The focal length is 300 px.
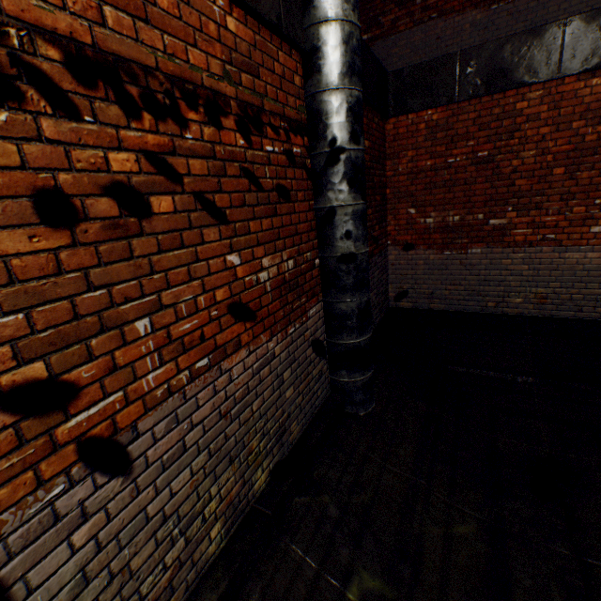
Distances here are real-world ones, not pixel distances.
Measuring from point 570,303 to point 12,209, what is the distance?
265 inches

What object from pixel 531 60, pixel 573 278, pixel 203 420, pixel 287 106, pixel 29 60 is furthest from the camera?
pixel 573 278

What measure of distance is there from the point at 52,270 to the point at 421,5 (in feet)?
28.9

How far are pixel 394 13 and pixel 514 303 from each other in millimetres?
6745

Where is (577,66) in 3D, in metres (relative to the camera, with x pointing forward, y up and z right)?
(4.07, 3.17, 3.76)

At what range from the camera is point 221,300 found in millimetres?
2025

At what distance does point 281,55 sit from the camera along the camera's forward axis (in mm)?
2479

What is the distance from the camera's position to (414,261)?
592 cm

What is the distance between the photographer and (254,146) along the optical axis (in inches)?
88.1

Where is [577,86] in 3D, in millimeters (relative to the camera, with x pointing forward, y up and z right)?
(4168, 2963, 3849)

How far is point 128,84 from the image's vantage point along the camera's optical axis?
1.41 meters

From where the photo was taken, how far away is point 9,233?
3.54 ft

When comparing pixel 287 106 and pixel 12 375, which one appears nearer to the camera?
pixel 12 375

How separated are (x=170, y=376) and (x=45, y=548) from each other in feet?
2.67

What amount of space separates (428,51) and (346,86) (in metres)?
5.76

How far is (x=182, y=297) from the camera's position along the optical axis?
175cm

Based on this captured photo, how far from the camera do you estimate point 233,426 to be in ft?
7.23

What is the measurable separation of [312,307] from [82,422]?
2241mm

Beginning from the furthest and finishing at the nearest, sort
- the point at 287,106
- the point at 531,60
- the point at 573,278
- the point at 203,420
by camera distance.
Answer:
the point at 573,278 > the point at 531,60 > the point at 287,106 > the point at 203,420

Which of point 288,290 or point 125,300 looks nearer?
point 125,300

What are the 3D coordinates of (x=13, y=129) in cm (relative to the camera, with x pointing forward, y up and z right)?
(107, 61, -102)

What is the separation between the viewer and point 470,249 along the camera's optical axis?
5402mm

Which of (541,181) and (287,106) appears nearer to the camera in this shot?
(287,106)
